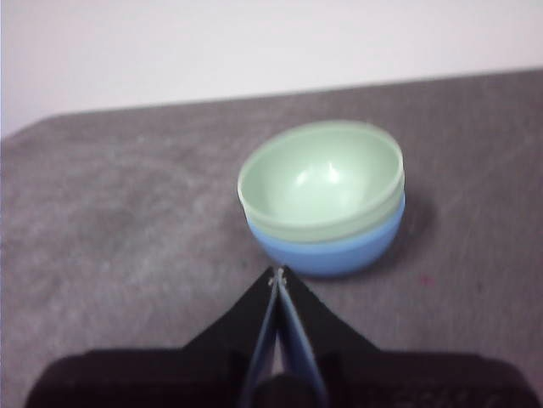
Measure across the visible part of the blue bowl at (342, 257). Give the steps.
Real span ≈ 10.6 cm
Opposite edges: (267, 252), (397, 230)
Apparent span = √((397 - 267)² + (252 - 230)²) = 132 px
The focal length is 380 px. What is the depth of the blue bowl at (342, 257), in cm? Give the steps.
Distance from the camera = focal length × real span / apparent span = 380 × 10.6 / 132 = 30.5 cm
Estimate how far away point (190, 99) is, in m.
0.87
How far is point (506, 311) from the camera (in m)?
0.27
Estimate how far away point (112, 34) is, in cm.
82.8
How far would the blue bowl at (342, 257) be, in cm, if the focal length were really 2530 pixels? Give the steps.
Distance from the camera = focal length × real span / apparent span = 2530 × 10.6 / 132 = 203.2 cm
